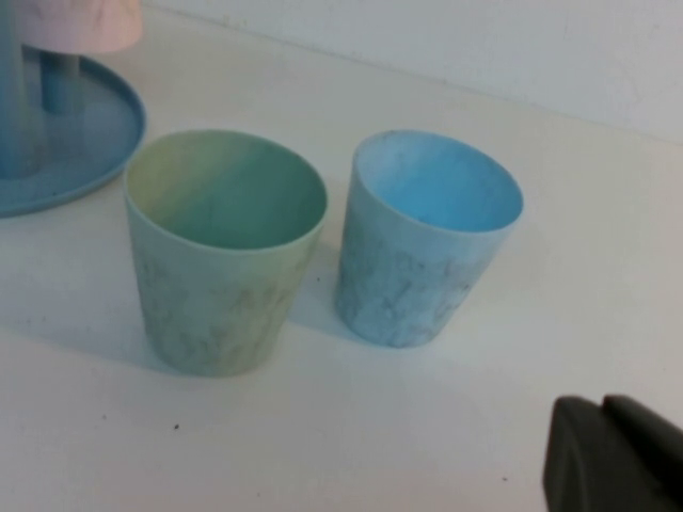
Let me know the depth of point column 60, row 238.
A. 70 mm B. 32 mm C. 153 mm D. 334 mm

D

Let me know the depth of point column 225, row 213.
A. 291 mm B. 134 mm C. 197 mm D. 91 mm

A

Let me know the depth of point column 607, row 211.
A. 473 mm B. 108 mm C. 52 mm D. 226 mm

A

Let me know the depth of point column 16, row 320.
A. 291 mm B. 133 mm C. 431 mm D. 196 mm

A

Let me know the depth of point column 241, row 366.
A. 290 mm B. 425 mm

A

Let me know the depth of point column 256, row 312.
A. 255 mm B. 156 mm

A

